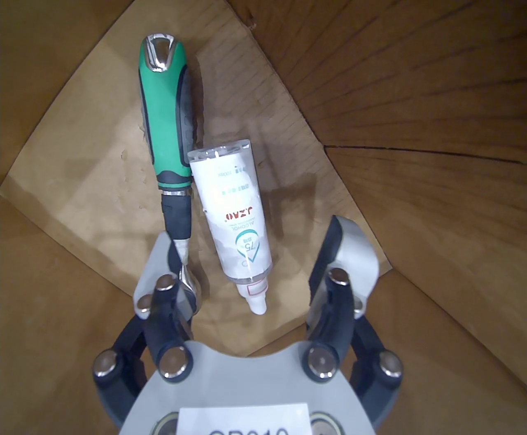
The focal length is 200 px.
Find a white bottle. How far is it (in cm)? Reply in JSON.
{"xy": [224, 171], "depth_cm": 11.0}
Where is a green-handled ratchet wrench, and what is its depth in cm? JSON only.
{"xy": [163, 71], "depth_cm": 10.3}
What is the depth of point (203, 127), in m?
0.138
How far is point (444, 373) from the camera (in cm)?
11.8
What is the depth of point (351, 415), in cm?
5.0
